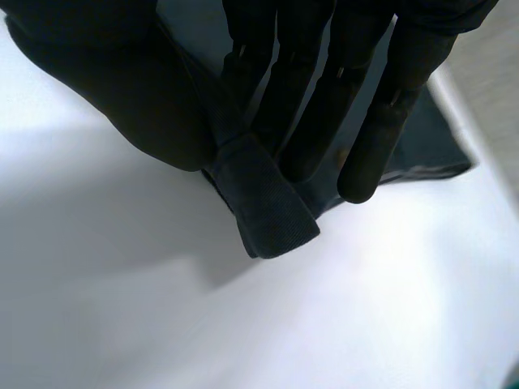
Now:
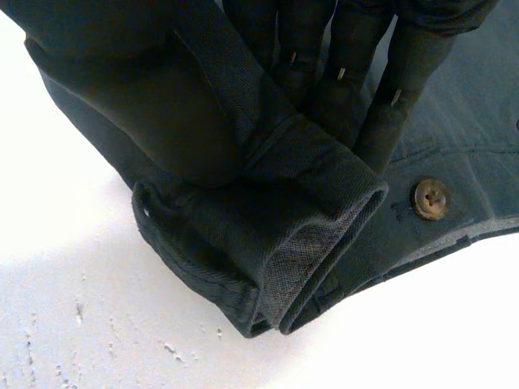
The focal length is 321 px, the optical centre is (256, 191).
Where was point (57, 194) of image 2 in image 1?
out of view
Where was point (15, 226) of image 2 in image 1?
out of view
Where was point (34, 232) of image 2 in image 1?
out of view
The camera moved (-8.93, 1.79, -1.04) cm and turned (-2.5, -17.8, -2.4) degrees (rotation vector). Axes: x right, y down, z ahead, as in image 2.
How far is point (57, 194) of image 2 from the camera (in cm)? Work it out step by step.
In image 1: out of view, so can't triangulate
Estimated depth ≈ 10.0 cm
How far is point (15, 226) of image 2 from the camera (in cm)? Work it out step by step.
In image 1: out of view, so can't triangulate
Estimated depth ≈ 9.6 cm
